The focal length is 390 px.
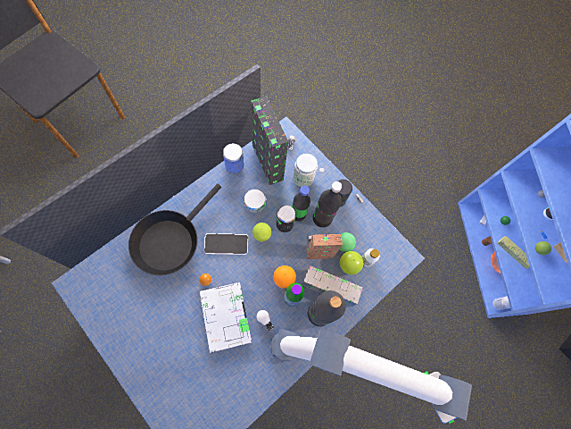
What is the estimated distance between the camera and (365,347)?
217.8 cm

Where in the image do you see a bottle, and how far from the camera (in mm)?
(302, 203), 1349 mm

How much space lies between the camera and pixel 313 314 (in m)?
1.245

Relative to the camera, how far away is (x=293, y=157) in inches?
62.60

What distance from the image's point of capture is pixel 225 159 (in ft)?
4.801

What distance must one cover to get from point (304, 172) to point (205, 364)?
2.425 feet

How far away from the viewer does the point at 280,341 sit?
1.193 m

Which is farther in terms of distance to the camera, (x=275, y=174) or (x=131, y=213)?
(x=131, y=213)

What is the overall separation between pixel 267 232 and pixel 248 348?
1.307ft

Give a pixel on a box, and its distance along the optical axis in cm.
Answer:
(268, 139), 127.2 cm

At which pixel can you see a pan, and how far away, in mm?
[166,239], 1438 mm

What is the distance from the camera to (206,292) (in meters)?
1.362

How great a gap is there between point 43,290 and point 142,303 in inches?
46.32

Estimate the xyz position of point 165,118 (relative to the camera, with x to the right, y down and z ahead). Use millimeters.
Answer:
(-789, -631, 2593)

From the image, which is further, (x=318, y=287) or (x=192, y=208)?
(x=192, y=208)

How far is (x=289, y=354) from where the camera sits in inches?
44.11

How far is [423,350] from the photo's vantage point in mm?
2190

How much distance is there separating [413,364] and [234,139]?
5.042 feet

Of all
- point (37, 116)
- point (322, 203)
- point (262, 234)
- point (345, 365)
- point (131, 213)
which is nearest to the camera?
point (345, 365)

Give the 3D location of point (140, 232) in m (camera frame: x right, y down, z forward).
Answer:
(-0.525, 0.066, 1.429)
